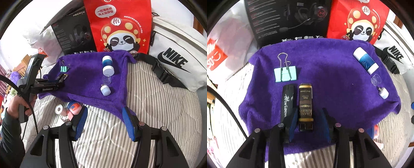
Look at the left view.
(1) I'm about to grab the small white-blue plug seen at (105, 90). How wide is it?
Solution: 2 centimeters.
(2) Measure how far the small white-blue plug seen at (105, 90) and the white tape roll seen at (59, 109) are from each other.
Solution: 15 centimeters.
